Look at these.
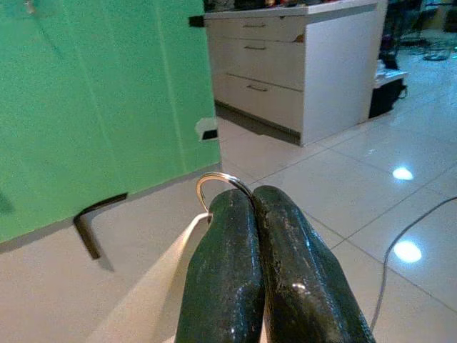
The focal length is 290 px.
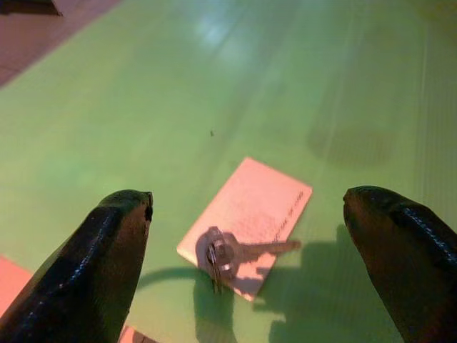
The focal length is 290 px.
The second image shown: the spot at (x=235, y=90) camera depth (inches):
10
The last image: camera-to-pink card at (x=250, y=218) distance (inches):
7
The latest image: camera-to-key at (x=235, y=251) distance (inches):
6
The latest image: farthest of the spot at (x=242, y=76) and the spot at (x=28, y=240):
spot at (x=242, y=76)
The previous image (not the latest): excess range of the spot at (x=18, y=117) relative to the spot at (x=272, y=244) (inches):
12
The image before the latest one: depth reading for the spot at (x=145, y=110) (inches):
18
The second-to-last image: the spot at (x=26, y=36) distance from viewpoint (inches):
14
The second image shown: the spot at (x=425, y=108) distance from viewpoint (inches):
9
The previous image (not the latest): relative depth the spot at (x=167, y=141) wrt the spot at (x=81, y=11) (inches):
5
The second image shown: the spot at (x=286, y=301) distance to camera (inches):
6
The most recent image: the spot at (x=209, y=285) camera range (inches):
6
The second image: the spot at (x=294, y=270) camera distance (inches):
6
